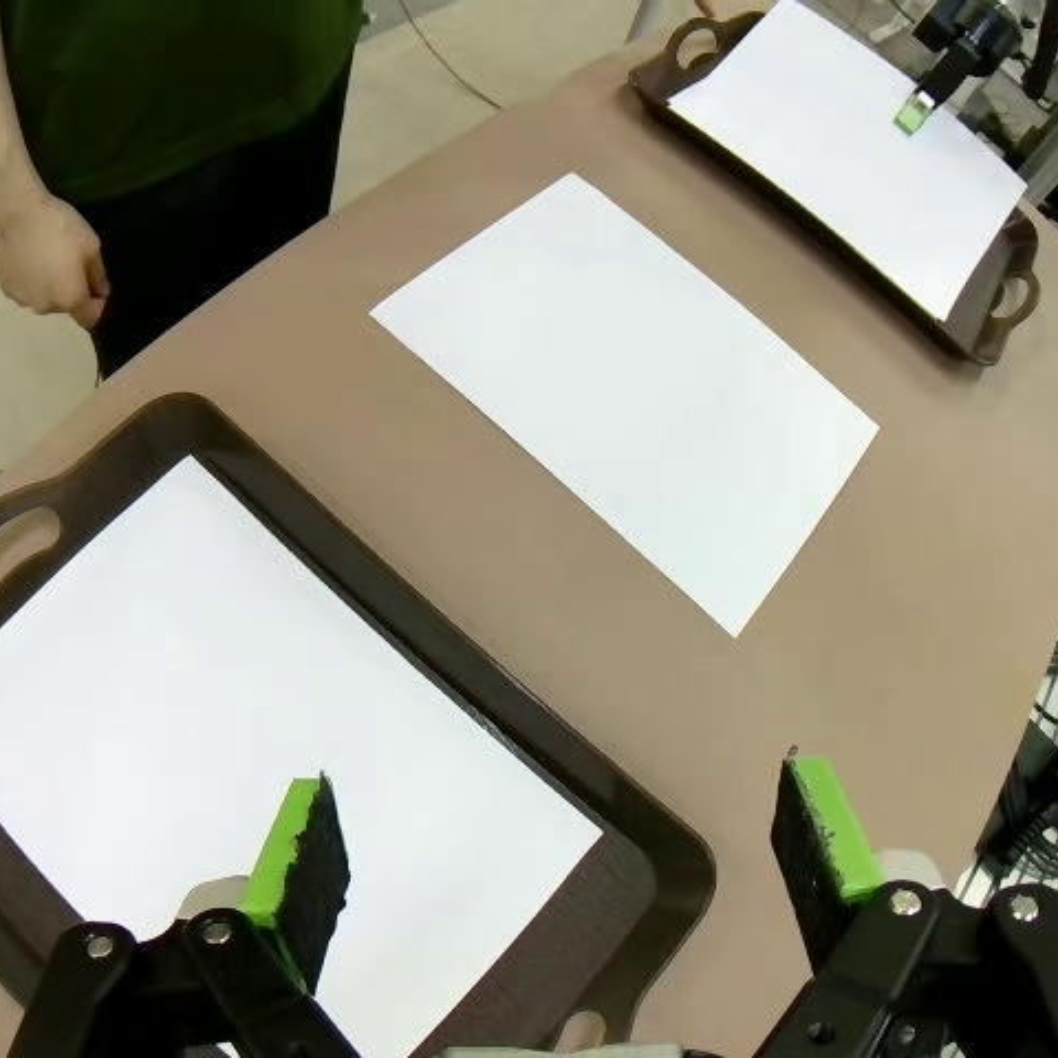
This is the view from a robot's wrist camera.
Query: What length does the thin white paper sheet at pixel x=657, y=397 have?
Result: Roughly 29.3 cm.
Query: Along the viewing direction, how far away is the dark brown handled tray at pixel x=975, y=331?
Result: It's about 60.3 cm away.
Query: How far off is the thin white paper sheet at pixel x=657, y=397 from whoever took this picture?
Result: Approximately 50.0 cm.
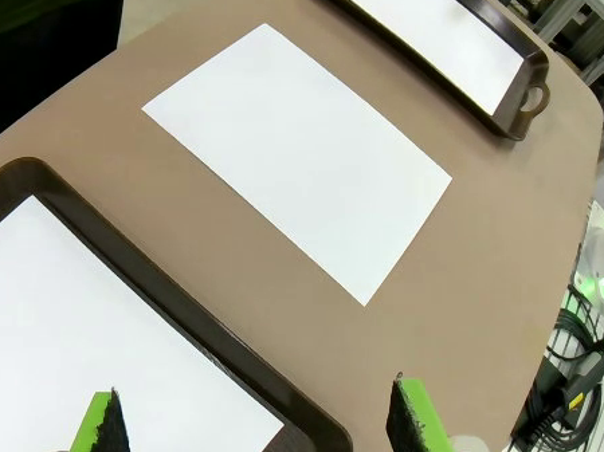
Query: Along the viewing direction, how far away is the dark brown handled tray at pixel x=525, y=99?
Result: It's about 63.3 cm away.
Query: How far off is the thin white paper sheet at pixel x=317, y=160 from whoever took this picture?
Result: Approximately 50.0 cm.
